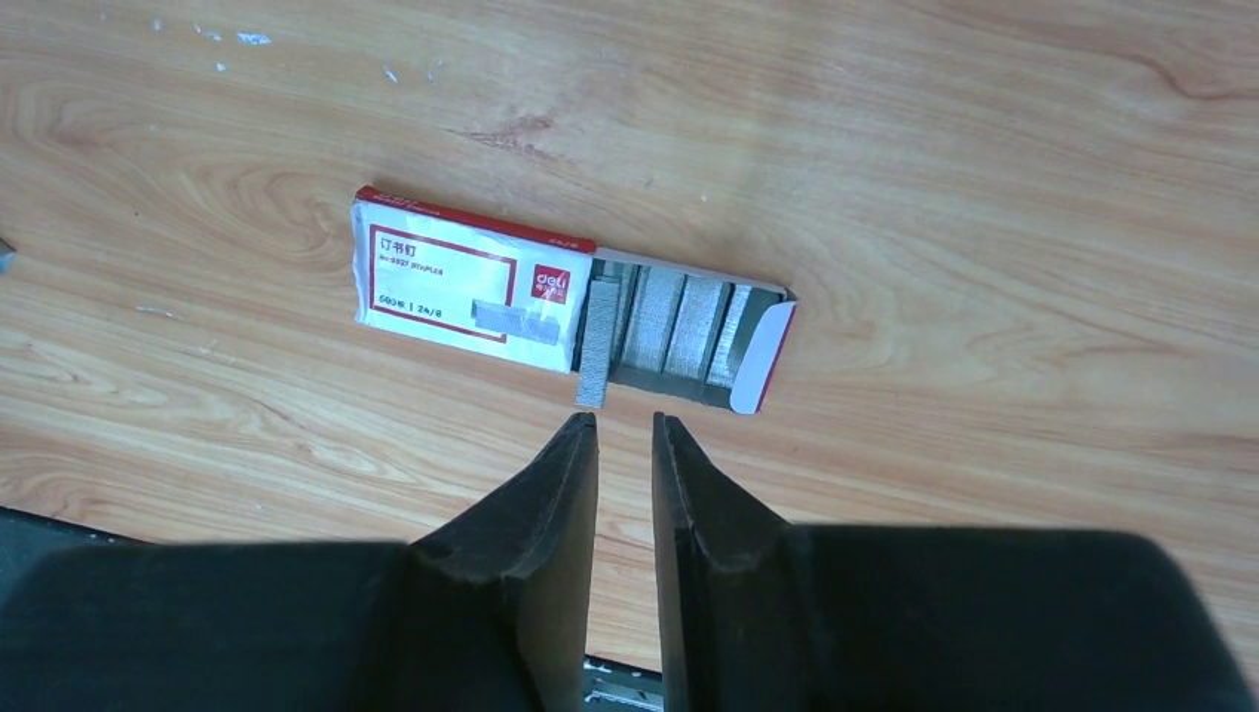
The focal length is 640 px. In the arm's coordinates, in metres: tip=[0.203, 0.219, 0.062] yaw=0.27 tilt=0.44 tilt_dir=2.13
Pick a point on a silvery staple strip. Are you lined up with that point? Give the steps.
Silvery staple strip: at (658, 289)
Spot straight below the gripper: (641, 347)
Gap right in the image ≈ 0.005 m
Gap up in the image ≈ 0.017 m
Image right, in the arm's axes = (cos(yaw), sin(yaw)) = (cos(0.27), sin(0.27)) = (0.964, 0.267)
Image up, in the arm's axes = (-sin(yaw), cos(yaw)) = (-0.267, 0.964)
Move = gap right · image right + gap up · image up = 0.005 · (0.964, 0.267) + 0.017 · (-0.267, 0.964) = (0.000, 0.018) m
Goal = tip + move = (0.203, 0.219) + (0.000, 0.018) = (0.203, 0.237) m
Length of the move = √(0.000² + 0.018²) = 0.018 m
Lined up (within 0.02 m)? 0.018 < 0.02, so yes
